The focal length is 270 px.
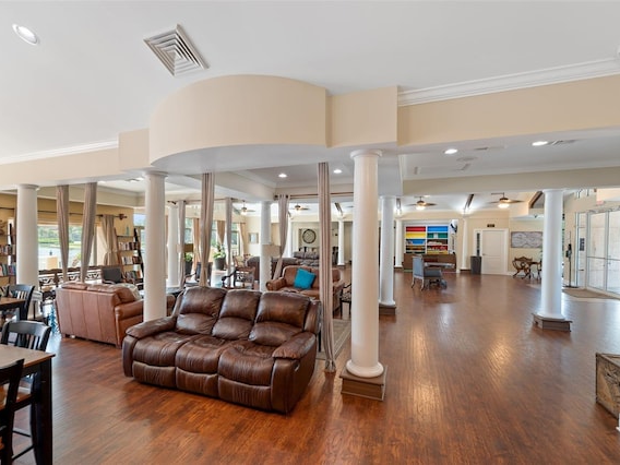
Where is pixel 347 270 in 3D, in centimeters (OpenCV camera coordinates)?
(185, 185, 1351)

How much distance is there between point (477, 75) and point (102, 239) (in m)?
10.2

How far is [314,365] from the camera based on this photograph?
10.9 ft

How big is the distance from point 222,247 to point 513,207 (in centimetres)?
1312

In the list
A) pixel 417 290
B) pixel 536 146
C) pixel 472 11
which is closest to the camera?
pixel 472 11

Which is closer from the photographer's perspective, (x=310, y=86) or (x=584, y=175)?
(x=310, y=86)

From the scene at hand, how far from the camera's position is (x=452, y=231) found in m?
14.3

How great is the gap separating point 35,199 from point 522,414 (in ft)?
27.2

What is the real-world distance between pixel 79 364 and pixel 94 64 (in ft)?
11.9

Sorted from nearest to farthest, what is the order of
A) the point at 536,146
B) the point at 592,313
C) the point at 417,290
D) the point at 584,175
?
the point at 536,146
the point at 584,175
the point at 592,313
the point at 417,290

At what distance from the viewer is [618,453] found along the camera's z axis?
2202 millimetres

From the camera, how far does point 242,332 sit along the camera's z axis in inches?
131

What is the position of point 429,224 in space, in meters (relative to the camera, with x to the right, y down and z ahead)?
(6.53, -0.45, 15.05)

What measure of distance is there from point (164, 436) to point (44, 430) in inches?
32.4

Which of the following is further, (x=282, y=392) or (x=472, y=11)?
(x=282, y=392)

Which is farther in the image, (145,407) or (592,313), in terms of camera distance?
(592,313)

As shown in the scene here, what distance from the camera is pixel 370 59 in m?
2.38

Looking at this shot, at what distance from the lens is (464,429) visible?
245 centimetres

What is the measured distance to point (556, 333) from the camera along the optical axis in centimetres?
488

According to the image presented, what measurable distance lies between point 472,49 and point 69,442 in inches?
179

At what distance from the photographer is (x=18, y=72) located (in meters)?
3.05

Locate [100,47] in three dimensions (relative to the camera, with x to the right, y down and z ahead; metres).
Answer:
(-1.99, -1.76, 2.60)

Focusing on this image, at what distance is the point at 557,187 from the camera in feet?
17.1
